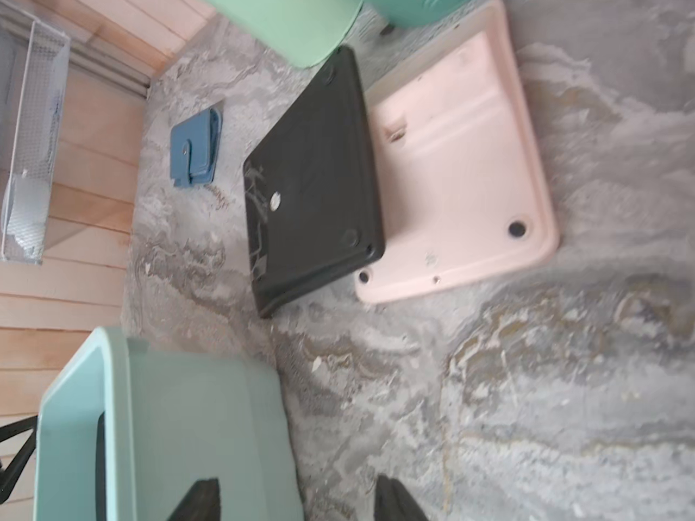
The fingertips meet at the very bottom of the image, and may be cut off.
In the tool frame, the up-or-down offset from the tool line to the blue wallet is 4.6cm up.
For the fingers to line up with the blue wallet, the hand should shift 13.2cm left.
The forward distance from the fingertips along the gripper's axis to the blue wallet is 41.8cm.
